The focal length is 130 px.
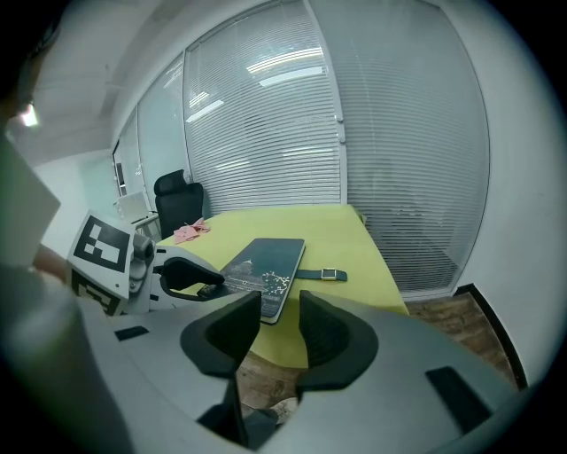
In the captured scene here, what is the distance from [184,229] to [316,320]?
0.663 meters

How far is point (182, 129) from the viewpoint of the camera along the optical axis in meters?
0.759

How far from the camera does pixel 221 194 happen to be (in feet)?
2.886

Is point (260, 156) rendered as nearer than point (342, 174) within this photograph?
No

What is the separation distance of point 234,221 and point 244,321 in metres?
0.584

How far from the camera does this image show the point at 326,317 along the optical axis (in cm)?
7.0

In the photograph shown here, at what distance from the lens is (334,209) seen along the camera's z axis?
0.584m

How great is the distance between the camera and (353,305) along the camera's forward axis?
0.231ft

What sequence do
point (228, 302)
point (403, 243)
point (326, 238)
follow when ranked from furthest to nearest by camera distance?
point (403, 243)
point (326, 238)
point (228, 302)

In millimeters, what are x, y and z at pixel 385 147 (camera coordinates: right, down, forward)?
(503, -381, 513)

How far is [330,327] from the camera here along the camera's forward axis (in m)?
0.065

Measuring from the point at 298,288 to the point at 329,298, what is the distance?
123 mm

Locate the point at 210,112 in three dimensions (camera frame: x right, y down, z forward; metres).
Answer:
(-0.497, -0.759, 0.675)

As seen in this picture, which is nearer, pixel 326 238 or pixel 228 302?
pixel 228 302

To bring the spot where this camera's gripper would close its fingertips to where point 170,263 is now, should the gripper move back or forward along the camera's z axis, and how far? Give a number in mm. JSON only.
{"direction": "forward", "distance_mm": 40}

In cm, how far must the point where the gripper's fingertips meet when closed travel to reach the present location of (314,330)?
4.5

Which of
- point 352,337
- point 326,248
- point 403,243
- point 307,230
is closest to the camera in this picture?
point 352,337

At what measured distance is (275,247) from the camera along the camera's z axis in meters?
0.305

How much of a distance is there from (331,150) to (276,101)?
401 millimetres

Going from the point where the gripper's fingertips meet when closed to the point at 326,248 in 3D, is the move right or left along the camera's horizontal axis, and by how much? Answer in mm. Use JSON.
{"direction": "right", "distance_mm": 103}

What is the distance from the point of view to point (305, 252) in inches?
11.54

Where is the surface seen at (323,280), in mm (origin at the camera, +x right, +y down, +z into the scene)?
(66, 93, 207)

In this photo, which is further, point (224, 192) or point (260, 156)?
point (224, 192)

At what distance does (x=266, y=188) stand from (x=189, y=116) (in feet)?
2.861

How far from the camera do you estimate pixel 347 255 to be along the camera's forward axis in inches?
10.11

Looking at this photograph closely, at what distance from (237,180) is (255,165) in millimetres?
158

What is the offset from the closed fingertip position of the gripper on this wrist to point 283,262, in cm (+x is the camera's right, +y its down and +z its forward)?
(0.7, 1.9, 14.4)
